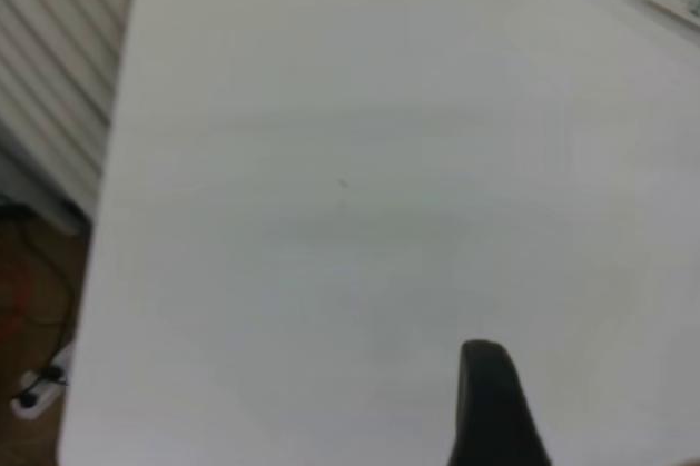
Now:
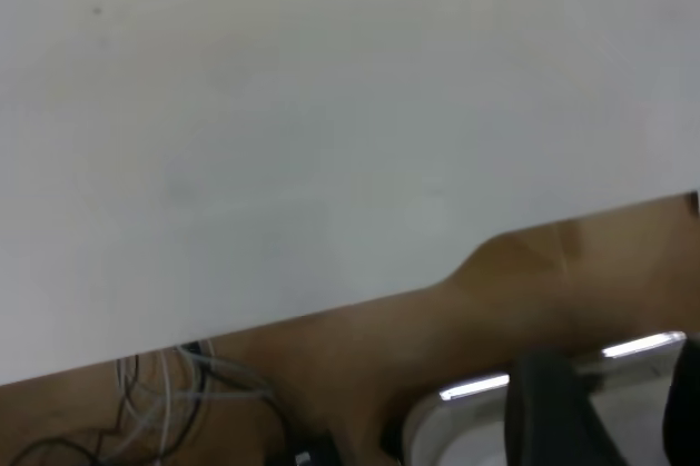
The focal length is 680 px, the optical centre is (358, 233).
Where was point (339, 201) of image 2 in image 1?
[537, 391]
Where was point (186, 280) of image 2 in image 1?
[379, 435]
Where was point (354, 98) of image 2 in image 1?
[564, 297]
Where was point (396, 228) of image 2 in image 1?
[592, 430]
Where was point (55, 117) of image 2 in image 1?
[301, 269]
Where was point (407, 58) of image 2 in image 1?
[621, 269]
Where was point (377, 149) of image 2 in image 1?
[581, 348]
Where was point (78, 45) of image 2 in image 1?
[333, 215]
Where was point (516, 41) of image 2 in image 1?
out of view
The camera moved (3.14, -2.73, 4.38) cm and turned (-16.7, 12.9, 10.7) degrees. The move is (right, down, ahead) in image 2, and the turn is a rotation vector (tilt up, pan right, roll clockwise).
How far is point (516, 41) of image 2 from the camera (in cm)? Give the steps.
In image 1: out of view, so can't triangulate
Depth ≈ 48.7 cm
